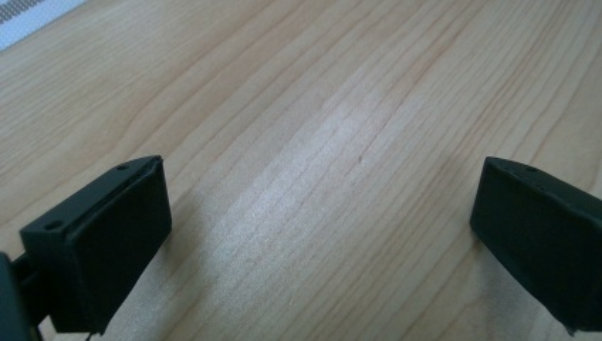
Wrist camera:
The depth of the spot at pixel x=517, y=193 is 0.071 m.
The distance from the camera to the spot at pixel x=382, y=24 minus the distance to the spot at pixel x=530, y=283 comes out to 0.063 m.
The spot at pixel x=108, y=262 and the spot at pixel x=517, y=193 sit about 0.091 m from each other.
The camera sees the spot at pixel x=108, y=262 at a depth of 0.062 m.
